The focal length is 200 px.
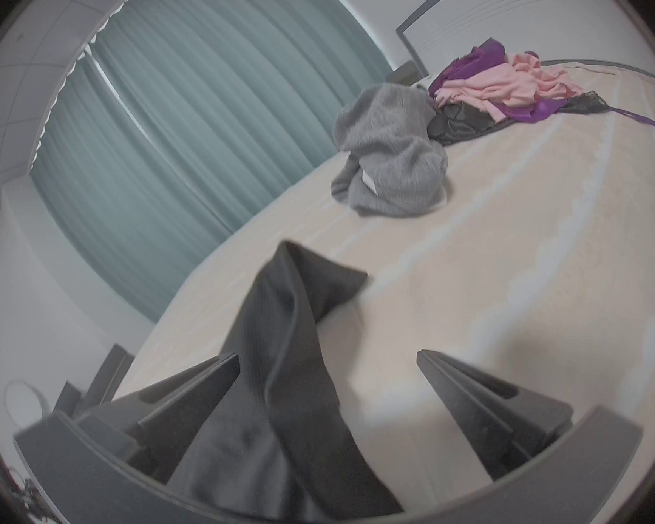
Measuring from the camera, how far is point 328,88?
3.401 ft

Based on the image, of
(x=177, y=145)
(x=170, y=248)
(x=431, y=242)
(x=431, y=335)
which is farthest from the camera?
(x=170, y=248)

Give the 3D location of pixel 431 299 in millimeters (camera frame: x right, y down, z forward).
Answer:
(61, 22, 107)

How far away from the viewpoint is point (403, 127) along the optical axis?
0.165 m

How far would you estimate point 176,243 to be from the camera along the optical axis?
137.2 cm

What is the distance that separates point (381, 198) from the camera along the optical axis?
0.184 meters

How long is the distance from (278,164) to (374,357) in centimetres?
139.7

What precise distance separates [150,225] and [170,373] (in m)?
1.634

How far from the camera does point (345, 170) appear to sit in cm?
29.6

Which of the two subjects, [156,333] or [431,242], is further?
[156,333]

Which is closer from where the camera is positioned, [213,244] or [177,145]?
[177,145]

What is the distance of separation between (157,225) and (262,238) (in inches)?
57.96

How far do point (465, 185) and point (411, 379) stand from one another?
177 mm

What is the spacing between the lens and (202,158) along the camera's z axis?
1117mm

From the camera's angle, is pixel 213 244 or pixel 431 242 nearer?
pixel 431 242

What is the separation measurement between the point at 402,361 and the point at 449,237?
0.094 m

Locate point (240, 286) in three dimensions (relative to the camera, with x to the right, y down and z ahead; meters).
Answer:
(-0.150, 0.042, 0.320)

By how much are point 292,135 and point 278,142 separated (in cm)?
10.4

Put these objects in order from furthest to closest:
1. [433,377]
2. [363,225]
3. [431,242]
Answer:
1. [363,225]
2. [431,242]
3. [433,377]

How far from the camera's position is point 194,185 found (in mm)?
1193

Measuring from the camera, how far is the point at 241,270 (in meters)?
0.382

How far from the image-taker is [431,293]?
109 mm

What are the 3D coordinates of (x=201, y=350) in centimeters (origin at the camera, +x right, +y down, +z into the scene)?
(-17.7, 12.6, 23.3)
